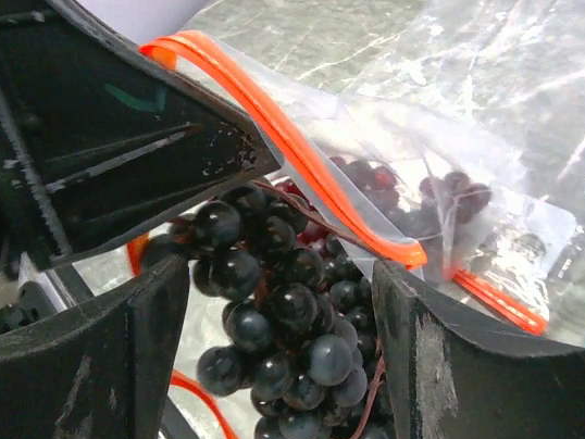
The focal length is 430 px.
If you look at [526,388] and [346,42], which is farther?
[346,42]

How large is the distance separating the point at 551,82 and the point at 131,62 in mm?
382

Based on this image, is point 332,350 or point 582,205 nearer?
point 332,350

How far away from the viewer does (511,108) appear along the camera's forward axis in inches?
14.58

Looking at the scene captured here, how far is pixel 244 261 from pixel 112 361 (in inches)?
2.65

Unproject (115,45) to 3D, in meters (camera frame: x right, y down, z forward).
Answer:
(-0.045, -0.044, 0.107)

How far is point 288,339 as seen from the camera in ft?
0.516

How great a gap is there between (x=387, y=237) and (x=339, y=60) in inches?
14.26

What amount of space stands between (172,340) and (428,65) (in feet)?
1.272

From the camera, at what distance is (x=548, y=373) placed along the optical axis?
1.88 inches

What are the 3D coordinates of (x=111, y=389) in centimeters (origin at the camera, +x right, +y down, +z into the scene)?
(-3.6, 3.4, 8.5)

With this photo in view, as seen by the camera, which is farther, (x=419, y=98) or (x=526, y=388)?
(x=419, y=98)

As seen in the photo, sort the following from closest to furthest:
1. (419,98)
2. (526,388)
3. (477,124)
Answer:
(526,388)
(477,124)
(419,98)

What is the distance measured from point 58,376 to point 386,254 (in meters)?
0.106

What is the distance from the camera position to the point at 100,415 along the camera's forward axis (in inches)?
3.17

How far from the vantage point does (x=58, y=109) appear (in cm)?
10.8

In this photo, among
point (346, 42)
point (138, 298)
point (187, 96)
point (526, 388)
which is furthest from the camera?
point (346, 42)

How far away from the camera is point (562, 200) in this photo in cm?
32.1

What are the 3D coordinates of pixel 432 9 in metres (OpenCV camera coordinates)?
(0.150, -0.226, 0.452)

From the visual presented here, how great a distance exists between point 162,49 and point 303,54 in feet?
1.286

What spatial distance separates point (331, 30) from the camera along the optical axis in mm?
488

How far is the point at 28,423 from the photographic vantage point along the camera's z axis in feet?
0.195

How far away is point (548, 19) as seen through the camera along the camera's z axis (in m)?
0.399
